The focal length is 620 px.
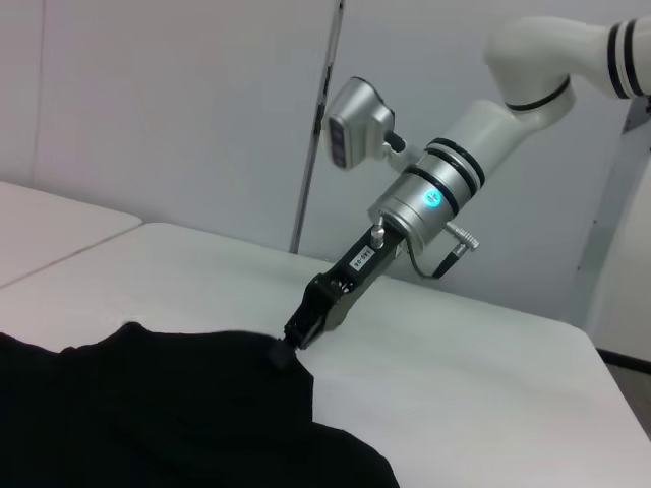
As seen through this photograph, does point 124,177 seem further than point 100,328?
Yes

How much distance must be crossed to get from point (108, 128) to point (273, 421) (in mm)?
565

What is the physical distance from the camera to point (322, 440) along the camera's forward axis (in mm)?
409

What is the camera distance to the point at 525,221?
79.1cm

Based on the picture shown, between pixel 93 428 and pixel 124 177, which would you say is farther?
pixel 124 177

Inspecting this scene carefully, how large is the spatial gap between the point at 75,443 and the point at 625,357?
2173 mm

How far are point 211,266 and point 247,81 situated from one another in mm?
246

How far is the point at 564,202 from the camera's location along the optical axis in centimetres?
77.9

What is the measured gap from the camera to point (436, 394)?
52.9 cm

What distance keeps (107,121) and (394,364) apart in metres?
0.526

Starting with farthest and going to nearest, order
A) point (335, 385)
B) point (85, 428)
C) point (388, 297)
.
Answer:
point (388, 297) → point (335, 385) → point (85, 428)

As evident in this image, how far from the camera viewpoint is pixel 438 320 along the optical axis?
0.700 m

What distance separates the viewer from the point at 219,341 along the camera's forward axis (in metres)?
0.519

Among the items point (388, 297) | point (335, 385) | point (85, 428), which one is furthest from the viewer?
point (388, 297)

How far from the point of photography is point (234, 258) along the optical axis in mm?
766

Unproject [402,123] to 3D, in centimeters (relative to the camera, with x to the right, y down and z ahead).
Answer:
(10.4, -15.5, 77.5)

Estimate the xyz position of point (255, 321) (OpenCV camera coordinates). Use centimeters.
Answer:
(-6.1, 7.2, 60.0)

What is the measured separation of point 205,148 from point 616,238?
1.660m

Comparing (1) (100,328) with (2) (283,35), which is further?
(2) (283,35)

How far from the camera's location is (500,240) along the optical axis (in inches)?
31.53

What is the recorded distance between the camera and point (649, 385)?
7.015 ft

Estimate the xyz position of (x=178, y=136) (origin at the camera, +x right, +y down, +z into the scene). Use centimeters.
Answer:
(-18.7, -14.8, 82.8)

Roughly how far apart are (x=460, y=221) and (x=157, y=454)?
21.09 inches
